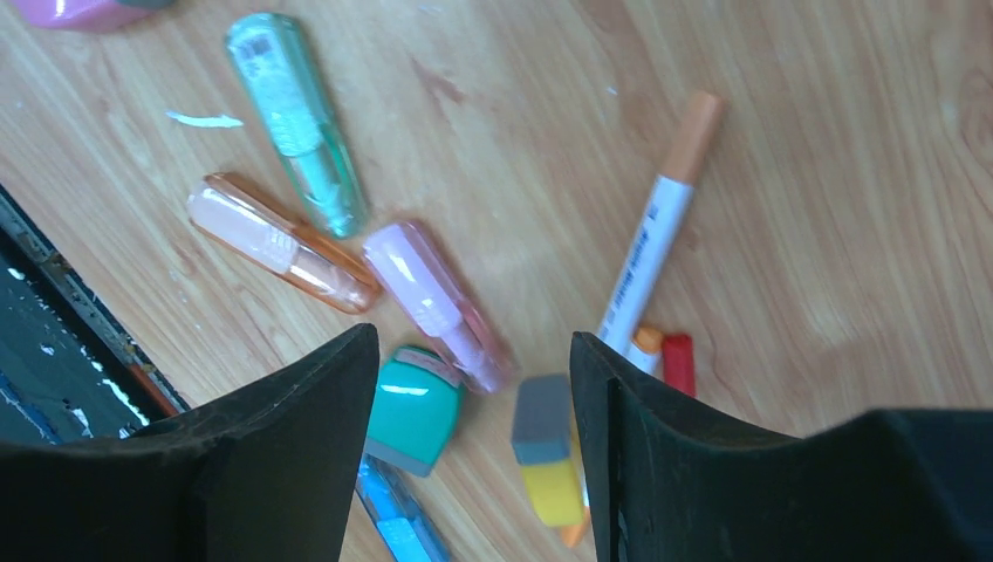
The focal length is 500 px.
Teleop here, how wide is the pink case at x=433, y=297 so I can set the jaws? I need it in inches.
0.9
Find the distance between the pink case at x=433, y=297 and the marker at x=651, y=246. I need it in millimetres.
87
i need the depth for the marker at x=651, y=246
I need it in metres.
0.186
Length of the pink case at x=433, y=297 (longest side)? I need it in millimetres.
85
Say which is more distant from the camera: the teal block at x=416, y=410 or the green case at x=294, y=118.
teal block
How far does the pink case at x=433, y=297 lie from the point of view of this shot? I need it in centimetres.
20.4
